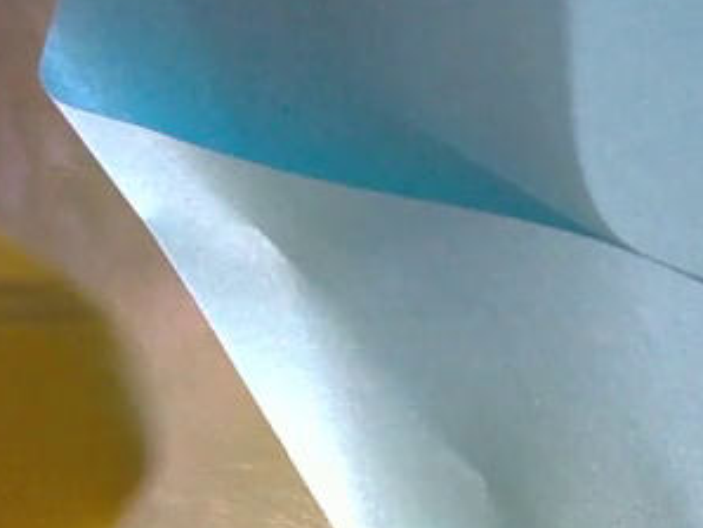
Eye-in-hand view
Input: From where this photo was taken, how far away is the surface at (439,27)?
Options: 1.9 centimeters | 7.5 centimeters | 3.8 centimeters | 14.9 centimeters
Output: 7.5 centimeters
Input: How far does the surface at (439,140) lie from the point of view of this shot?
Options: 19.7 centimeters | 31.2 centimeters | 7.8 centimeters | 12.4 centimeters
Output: 7.8 centimeters
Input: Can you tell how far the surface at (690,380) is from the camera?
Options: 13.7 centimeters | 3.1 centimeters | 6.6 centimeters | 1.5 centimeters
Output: 6.6 centimeters
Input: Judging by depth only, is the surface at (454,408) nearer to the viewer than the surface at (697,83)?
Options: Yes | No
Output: No
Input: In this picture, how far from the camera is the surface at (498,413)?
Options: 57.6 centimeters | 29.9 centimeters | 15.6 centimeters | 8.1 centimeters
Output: 8.1 centimeters
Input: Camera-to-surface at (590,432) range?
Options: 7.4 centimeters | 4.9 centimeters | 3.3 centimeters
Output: 7.4 centimeters
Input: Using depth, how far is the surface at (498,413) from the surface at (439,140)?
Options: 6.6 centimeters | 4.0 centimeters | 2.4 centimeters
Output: 2.4 centimeters
